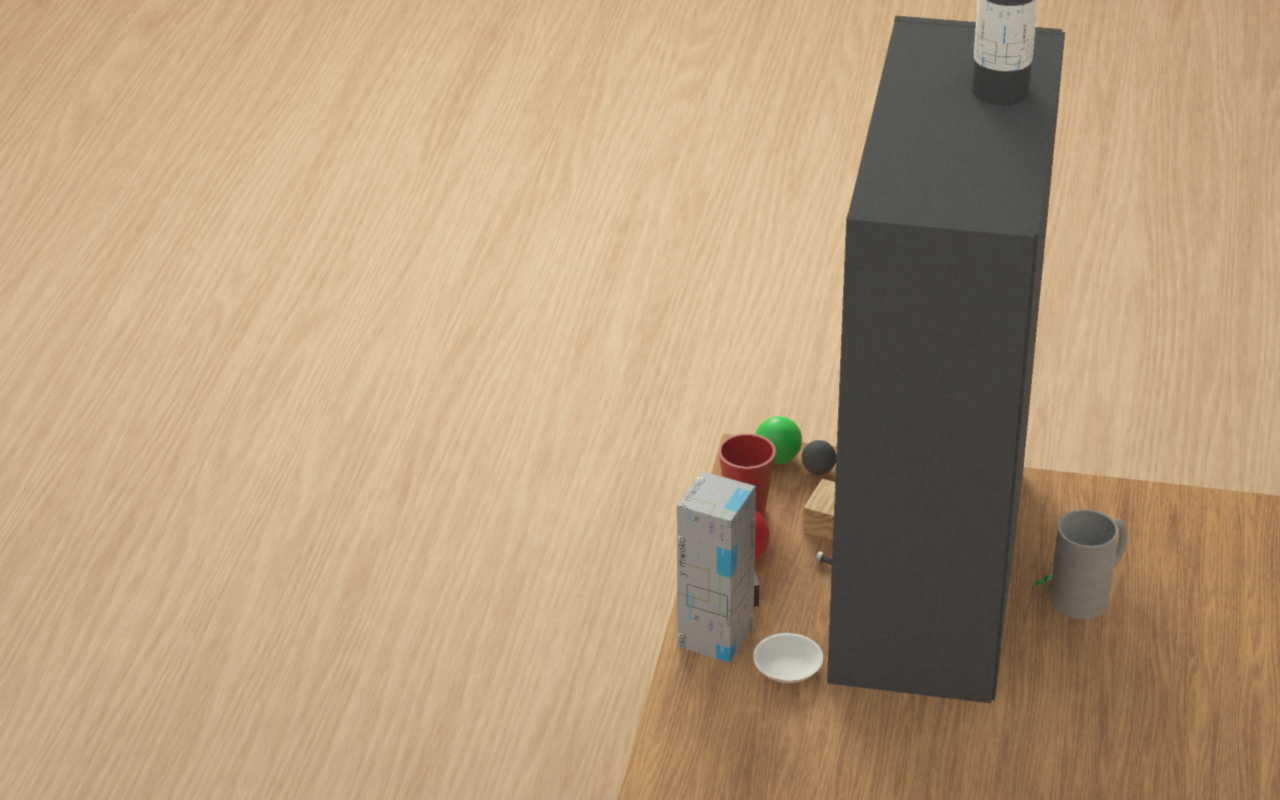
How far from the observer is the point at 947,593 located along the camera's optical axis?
2804 millimetres

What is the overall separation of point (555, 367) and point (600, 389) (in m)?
0.100

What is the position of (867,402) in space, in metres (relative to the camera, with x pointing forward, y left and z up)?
(2.674, -0.231, -0.003)

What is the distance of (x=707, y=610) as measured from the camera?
2.912 metres

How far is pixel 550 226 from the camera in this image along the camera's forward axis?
480.7 centimetres

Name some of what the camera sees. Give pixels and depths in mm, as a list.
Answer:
- ball (782, 437): 3191 mm
- box (715, 566): 2868 mm

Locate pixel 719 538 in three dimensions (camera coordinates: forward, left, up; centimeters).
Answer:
(284.2, -8.6, -15.0)

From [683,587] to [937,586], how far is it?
0.950ft

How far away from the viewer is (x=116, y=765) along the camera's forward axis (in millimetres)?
3707

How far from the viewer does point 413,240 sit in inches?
188.02

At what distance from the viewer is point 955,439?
2.681m

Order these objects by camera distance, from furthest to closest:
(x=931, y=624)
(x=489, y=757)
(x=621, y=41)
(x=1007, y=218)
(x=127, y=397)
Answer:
(x=621, y=41)
(x=127, y=397)
(x=489, y=757)
(x=931, y=624)
(x=1007, y=218)

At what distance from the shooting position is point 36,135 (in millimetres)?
5088

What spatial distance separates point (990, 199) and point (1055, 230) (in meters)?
2.243

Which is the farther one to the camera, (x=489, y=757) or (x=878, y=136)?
(x=489, y=757)

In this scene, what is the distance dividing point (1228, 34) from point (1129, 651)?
8.819 ft

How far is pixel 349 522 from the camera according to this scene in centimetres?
413.3

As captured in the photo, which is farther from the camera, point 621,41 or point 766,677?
point 621,41
